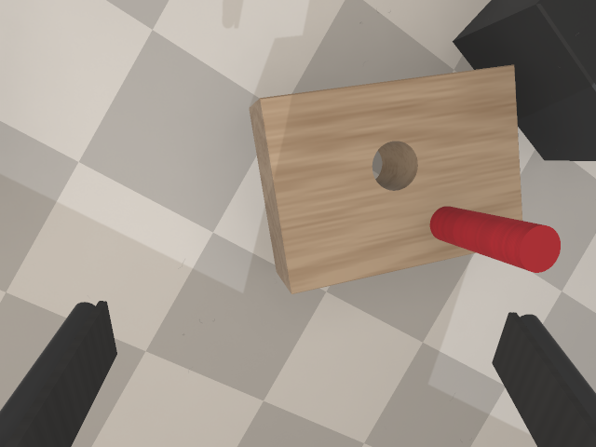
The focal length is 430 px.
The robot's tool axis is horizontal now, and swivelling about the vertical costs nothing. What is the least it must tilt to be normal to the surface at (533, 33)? 0°
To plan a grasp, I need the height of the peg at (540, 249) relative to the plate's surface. 4.9 centimeters
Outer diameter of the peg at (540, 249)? 1.4 centimeters
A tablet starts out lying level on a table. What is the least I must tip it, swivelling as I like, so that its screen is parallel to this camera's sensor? 16°
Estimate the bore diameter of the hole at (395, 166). 1.9 centimeters
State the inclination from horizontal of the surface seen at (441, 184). 0°
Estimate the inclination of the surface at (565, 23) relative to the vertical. 90°
